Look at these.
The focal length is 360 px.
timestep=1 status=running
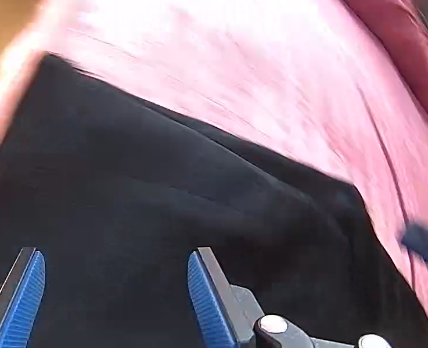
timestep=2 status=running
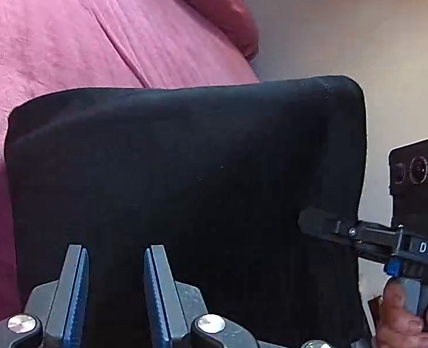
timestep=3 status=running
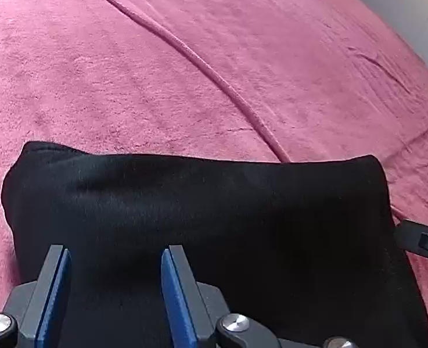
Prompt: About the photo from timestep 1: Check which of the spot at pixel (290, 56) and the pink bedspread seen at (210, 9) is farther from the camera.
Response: the spot at pixel (290, 56)

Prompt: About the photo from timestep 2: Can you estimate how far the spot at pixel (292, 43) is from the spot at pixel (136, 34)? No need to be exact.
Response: roughly 1865 mm

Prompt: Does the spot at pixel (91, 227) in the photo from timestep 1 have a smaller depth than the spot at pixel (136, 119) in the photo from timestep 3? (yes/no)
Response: yes

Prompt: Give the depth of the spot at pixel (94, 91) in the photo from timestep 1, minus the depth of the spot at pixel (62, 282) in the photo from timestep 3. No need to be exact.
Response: 132 mm

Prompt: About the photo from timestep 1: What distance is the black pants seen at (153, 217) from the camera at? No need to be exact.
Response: roughly 212 mm

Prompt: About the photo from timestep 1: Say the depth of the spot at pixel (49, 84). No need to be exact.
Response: roughly 208 mm

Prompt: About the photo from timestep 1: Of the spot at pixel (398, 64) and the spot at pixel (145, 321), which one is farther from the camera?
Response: the spot at pixel (398, 64)

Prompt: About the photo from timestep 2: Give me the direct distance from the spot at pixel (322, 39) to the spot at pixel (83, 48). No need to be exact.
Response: roughly 2062 mm

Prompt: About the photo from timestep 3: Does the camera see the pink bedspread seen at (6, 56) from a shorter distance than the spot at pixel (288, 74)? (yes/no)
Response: yes

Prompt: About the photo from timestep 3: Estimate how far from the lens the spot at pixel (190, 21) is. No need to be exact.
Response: roughly 433 mm

